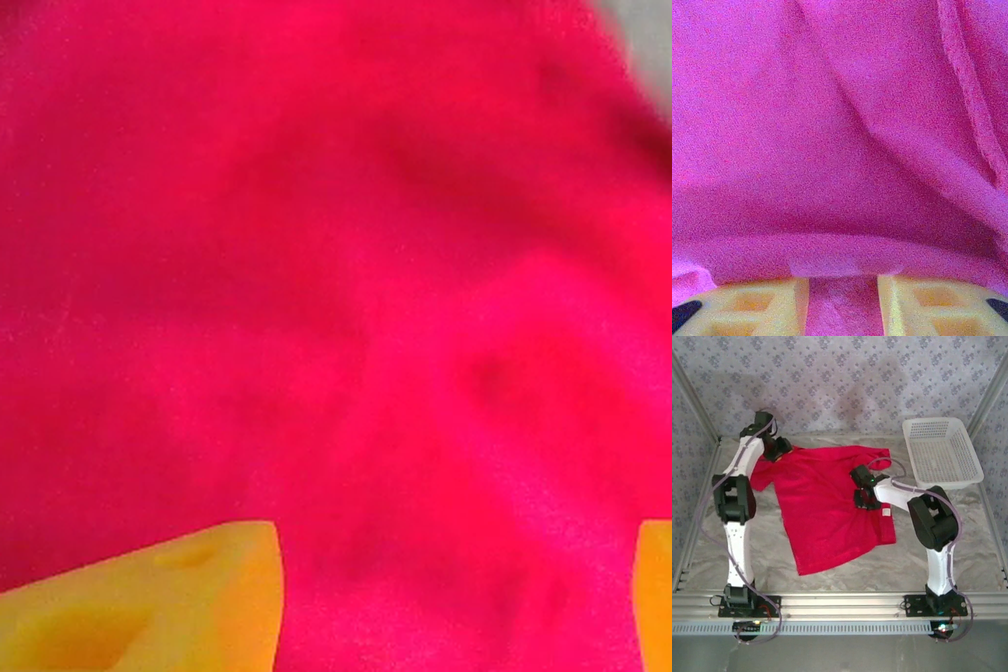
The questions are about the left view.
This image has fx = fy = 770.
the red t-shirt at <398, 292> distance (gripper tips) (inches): 3.7
